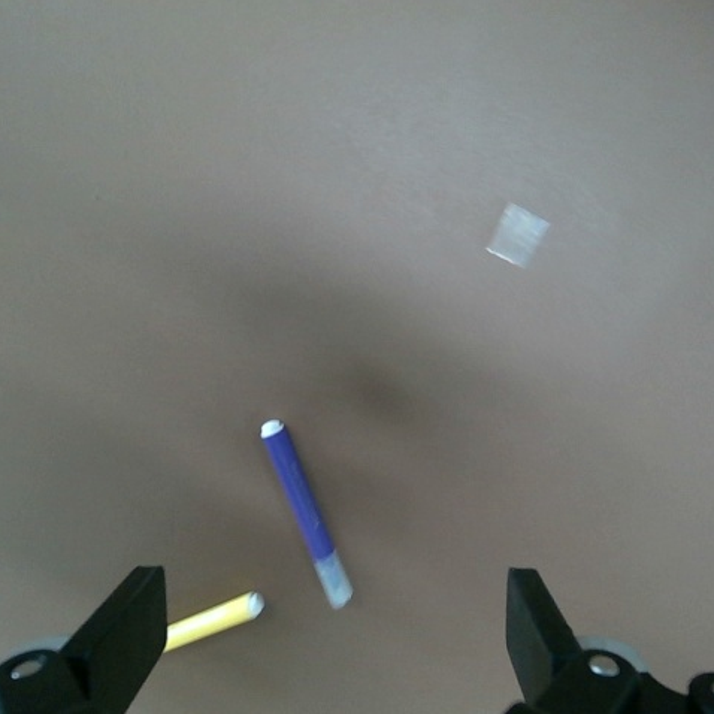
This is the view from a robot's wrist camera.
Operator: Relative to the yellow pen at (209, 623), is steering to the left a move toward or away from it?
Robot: toward
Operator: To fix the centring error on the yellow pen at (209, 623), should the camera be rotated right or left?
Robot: left
